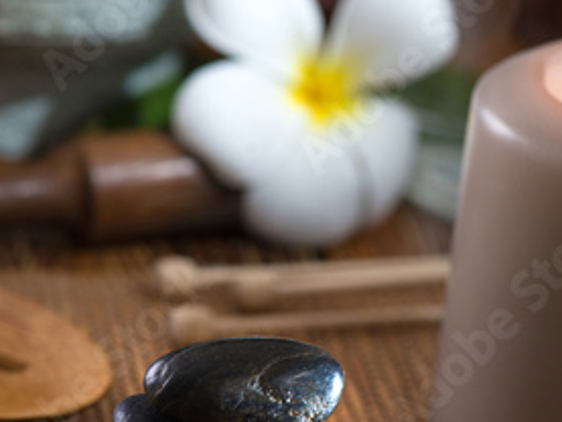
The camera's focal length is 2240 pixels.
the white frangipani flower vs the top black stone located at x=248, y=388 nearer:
top black stone
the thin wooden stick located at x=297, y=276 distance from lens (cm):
59.2
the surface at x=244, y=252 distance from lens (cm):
62.7
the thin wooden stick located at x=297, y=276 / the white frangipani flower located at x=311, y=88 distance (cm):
7.4
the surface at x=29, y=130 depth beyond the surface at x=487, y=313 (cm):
14.0
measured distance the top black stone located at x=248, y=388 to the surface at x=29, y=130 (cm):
21.6
